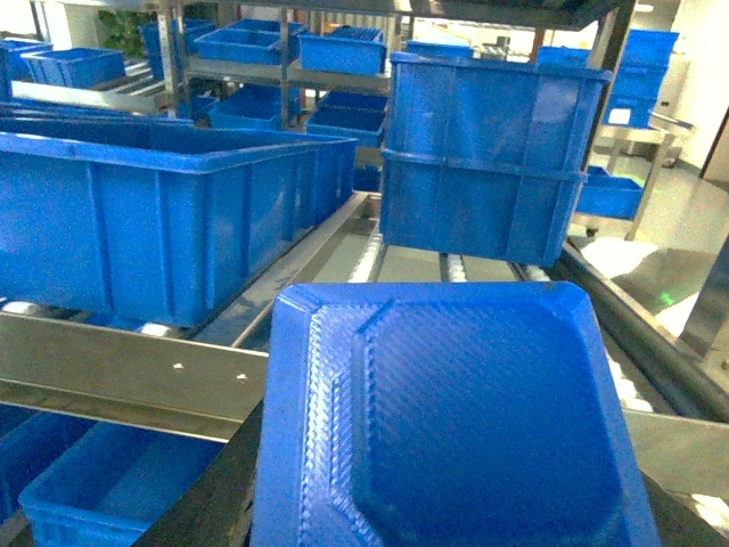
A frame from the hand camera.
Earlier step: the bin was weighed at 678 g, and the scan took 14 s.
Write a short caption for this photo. Bins sit on metal roller racks in a bright storage area, with a smooth rounded object close to the camera.
Please tell me the depth of the long blue bin located at (172, 218) as seen from the camera. Answer in a sentence. The long blue bin located at (172, 218) has a depth from the camera of 41.6 cm.
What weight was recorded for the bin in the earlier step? 678 g
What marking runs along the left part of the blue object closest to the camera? A pale, scuffed-looking band
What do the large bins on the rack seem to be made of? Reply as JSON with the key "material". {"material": "plastic"}
